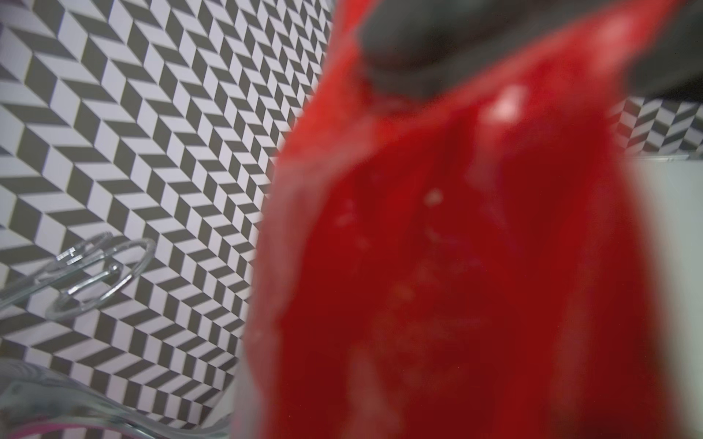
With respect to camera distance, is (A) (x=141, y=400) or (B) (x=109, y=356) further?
(A) (x=141, y=400)

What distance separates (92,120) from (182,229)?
13.4cm

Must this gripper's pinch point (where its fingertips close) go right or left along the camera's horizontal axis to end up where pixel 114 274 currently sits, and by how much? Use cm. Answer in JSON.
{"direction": "left", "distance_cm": 30.0}

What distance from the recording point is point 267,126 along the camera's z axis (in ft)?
1.367

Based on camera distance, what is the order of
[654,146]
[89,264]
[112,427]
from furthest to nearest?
[654,146] → [89,264] → [112,427]

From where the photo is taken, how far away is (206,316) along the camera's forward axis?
371 millimetres

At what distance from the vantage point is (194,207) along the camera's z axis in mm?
343

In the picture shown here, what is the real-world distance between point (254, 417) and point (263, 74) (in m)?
0.471

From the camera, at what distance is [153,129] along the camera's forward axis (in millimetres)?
297

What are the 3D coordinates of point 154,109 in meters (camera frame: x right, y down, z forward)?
(-0.263, -0.142, 0.296)

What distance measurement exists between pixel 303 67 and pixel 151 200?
337mm

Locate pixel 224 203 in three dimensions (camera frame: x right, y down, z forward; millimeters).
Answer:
(-227, -45, 374)

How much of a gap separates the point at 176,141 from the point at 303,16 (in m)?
0.325

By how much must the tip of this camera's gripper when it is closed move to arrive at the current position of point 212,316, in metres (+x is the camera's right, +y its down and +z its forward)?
(-0.248, 0.068, 0.283)

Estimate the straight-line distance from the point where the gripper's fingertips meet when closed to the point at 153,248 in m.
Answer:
0.355

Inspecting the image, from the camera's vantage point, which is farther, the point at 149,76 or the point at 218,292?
the point at 218,292

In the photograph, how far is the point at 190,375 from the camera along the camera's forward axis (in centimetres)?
36.1

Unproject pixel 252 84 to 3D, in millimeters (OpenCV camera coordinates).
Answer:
(-191, -225, 390)

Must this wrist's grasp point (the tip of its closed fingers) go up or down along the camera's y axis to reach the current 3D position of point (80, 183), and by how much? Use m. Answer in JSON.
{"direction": "up", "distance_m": 0.101}

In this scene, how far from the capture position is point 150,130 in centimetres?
29.5

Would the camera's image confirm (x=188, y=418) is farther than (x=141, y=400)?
Yes

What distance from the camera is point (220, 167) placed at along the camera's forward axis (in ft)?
1.195

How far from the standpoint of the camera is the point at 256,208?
42.0 cm

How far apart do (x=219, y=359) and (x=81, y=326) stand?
173 millimetres

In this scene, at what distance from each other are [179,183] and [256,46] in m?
0.236

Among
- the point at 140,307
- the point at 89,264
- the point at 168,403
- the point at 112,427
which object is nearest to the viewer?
the point at 112,427

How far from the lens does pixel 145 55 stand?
0.933 ft
